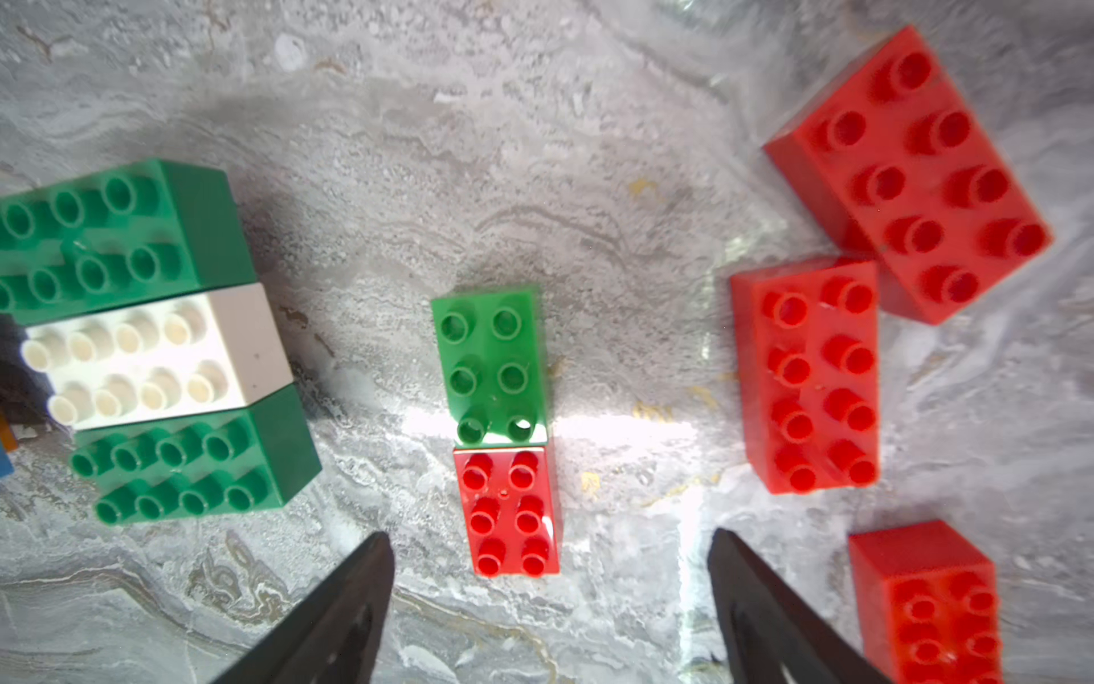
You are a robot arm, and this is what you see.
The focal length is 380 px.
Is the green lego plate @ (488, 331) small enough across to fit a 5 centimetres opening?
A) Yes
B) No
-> A
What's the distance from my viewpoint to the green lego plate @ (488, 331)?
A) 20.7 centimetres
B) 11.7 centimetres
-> B
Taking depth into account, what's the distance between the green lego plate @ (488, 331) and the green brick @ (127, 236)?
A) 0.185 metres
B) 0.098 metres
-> B
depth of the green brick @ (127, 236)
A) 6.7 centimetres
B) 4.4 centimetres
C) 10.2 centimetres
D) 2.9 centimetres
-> C
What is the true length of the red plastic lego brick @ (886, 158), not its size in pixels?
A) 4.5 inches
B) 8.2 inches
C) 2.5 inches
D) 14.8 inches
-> C
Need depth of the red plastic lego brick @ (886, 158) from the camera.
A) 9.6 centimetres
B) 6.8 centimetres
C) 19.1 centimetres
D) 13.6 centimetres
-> A
